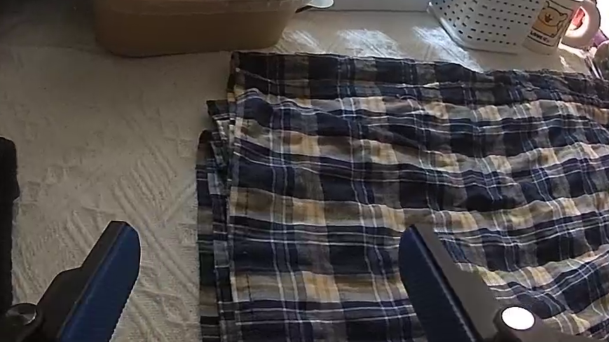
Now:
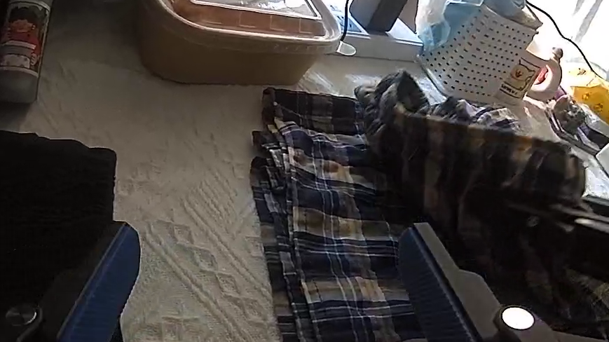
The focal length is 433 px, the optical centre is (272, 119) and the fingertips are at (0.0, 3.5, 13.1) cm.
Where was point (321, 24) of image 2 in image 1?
out of view
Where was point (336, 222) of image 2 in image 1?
[289, 204]
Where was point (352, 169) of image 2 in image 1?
[322, 139]
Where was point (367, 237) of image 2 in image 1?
[330, 221]
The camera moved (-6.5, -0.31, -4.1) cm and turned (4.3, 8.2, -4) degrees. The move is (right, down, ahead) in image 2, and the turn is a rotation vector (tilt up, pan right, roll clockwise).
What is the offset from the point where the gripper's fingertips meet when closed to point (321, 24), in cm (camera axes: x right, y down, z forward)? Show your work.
Match in image 1: out of view, so can't triangulate
Depth ≈ 35.1 cm
Right of the camera ≈ 4.1 cm
Down from the camera ≈ -7.8 cm
Offset = (right, down, depth) - fingertips = (4.1, -7.8, 35.1) - (0.0, 3.5, 13.1) = (4.1, -11.3, 22.0) cm
Between the fingers? no
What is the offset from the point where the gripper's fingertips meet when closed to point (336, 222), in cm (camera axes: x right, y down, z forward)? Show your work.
Match in image 1: (289, 204)
Lens distortion: small
With the camera's turn undone = (289, 204) rotated by (-4.3, -8.2, 4) degrees = (219, 238)
Parallax in x = 219 - 336 = -117 px
Pixels from centre = 219 - 272 = -53 px
Depth = (focal length × move right - pixels from centre × move ahead) / parallax = (433 × (-6.5) - (-53) × (-4.1)) / (-117) = (-2814.5 - 217.3) / (-117) = -3031.8 / (-117) = 25.9 cm
Right of the camera ≈ 3.9 cm
Down from the camera ≈ 6.4 cm
Offset = (right, down, depth) - fingertips = (3.9, 6.4, 25.9) - (0.0, 3.5, 13.1) = (3.9, 2.9, 12.8) cm
Between the fingers? no
